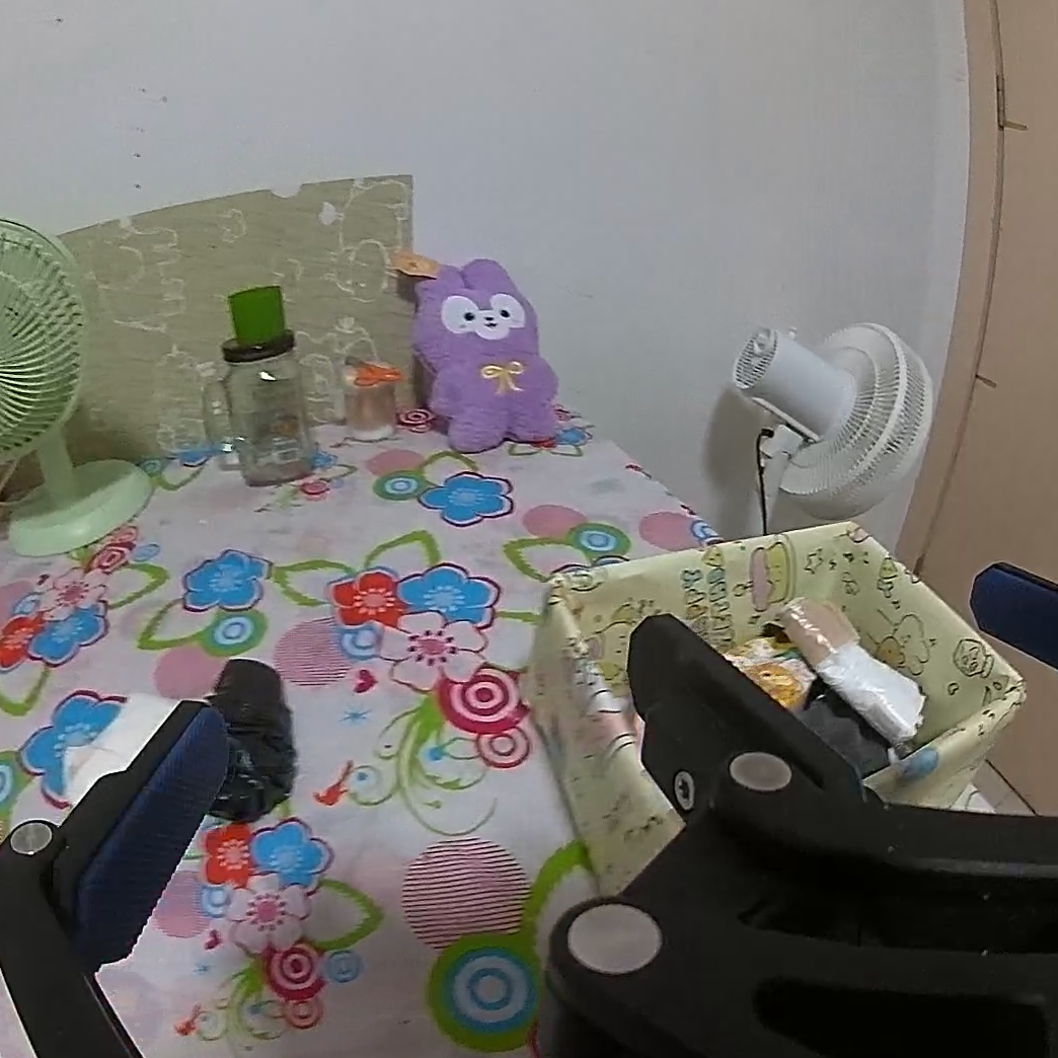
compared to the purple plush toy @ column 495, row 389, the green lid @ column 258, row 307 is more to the left in this shot.
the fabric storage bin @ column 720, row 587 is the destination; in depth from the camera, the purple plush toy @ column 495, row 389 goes closer
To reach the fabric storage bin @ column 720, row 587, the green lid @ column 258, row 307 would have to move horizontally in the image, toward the right.
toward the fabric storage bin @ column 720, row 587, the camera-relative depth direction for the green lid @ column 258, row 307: closer
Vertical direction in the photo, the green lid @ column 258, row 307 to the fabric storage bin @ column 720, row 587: down.
